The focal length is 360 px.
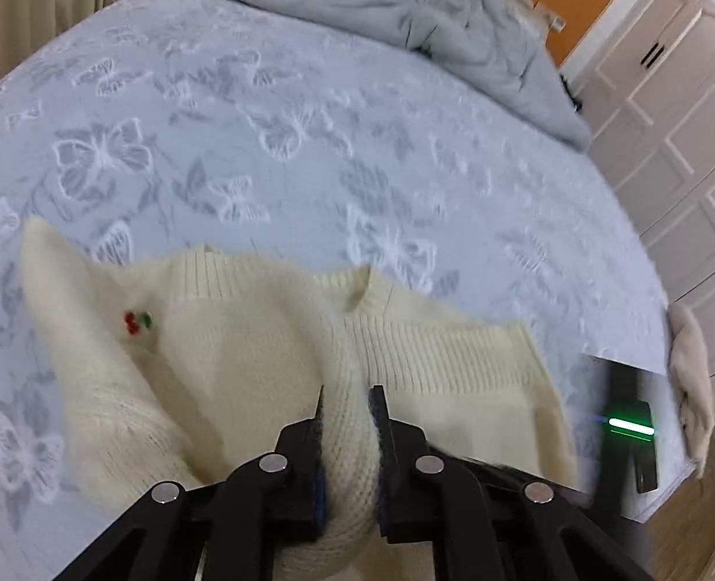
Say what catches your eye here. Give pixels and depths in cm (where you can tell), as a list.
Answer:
- cream knitted sweater (446,355): 31.2 cm
- pale blue butterfly-patterned cover (238,118): 41.2 cm
- cream cloth (692,373)
- crumpled grey duvet (400,3): 87.1 cm

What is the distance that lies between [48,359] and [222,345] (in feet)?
0.49

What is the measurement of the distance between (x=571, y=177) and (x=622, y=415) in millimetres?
996

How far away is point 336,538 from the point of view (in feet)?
0.24

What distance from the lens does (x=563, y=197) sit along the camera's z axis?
72.8cm

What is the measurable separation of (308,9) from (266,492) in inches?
41.52

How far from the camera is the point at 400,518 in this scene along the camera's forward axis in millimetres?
64

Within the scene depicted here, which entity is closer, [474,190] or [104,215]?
[104,215]

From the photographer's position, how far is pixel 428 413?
0.898ft

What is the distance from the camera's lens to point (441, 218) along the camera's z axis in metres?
0.46

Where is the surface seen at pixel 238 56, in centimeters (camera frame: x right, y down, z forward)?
(-21.1, -42.4, 51.4)

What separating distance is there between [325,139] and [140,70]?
0.33 meters

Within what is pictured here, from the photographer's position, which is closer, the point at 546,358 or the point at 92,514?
the point at 92,514

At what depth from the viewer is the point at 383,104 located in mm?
591

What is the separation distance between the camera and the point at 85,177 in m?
0.28

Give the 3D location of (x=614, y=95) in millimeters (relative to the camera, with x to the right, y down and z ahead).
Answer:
(1639, -1262, 1565)

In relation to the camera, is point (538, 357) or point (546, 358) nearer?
point (538, 357)

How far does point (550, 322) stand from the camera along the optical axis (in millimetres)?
440
